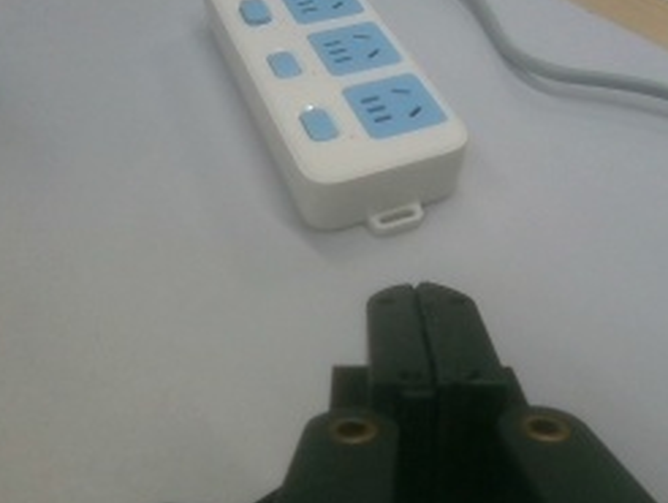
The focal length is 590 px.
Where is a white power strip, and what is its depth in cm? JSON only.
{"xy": [365, 134], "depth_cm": 23.2}
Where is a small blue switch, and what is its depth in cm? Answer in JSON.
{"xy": [253, 9], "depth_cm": 27.7}
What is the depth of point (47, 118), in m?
0.273
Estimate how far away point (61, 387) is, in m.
0.198
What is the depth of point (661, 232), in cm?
25.1
